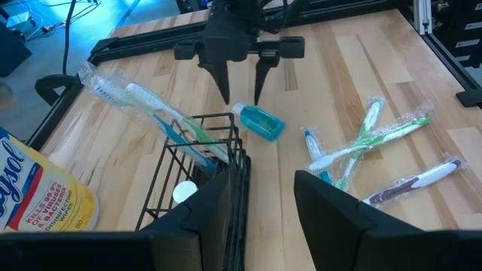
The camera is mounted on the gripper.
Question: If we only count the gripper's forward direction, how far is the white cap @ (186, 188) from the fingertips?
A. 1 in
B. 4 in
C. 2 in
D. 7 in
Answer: B

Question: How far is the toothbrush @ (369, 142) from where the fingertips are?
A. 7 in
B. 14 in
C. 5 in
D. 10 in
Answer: D

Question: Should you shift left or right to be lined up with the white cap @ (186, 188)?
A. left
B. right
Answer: A

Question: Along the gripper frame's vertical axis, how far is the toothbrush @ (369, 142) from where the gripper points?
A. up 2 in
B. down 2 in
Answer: B

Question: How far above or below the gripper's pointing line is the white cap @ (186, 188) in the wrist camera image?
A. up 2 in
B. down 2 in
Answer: B

